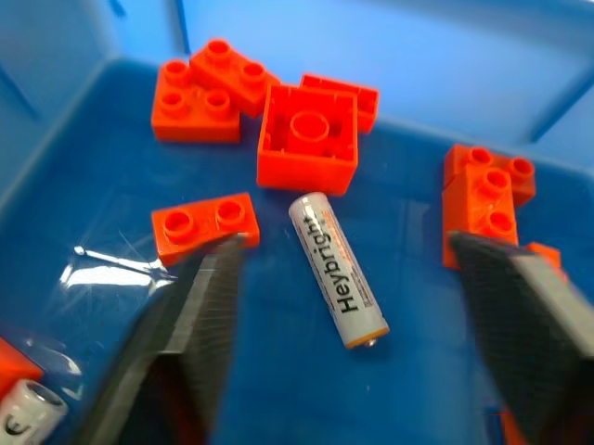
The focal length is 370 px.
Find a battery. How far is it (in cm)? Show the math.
Position in the image: (338, 270)
Endpoints: (302, 196), (368, 341)
Span in pixels = √((368 − 302)² + (341 − 196)²) = 159 px
Real span ≈ 5.5 cm
Distance = focal length × real span / span in pixels = 370 × 5.5 / 159 = 12.8 cm
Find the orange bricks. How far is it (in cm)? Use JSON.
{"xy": [308, 137], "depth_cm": 13.8}
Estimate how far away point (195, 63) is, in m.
0.140
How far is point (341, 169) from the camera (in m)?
0.130
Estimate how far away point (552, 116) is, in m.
0.148
